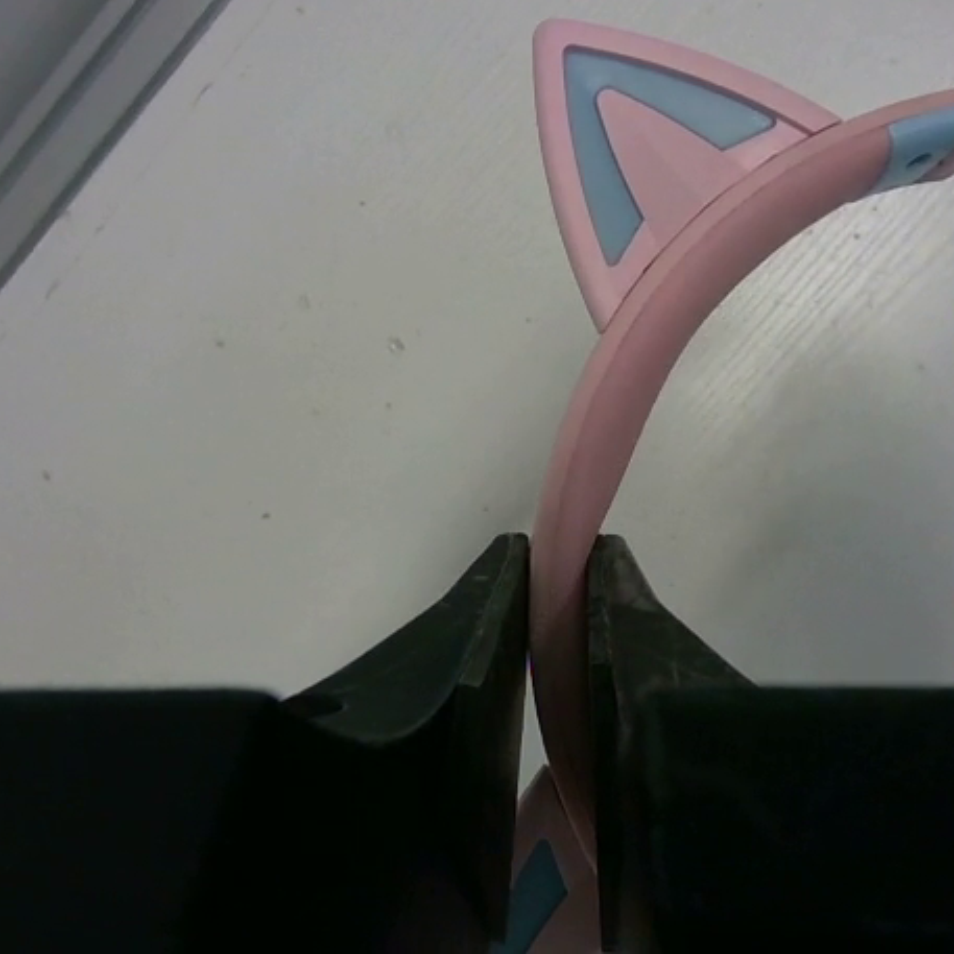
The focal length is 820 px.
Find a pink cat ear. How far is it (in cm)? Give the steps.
Position in the image: (652, 128)
Edge pixels: (543, 25), (704, 206)
Apparent size = √((704 - 543)² + (206 - 25)²) = 242 px
Real size ≈ 3.9 cm
Depth = focal length × real size / apparent size = 820 × 3.9 / 242 = 13.2 cm
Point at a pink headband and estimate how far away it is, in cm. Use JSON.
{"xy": [712, 197], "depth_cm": 13.3}
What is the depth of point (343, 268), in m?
0.36
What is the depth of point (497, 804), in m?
0.10
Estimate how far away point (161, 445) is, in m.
0.37
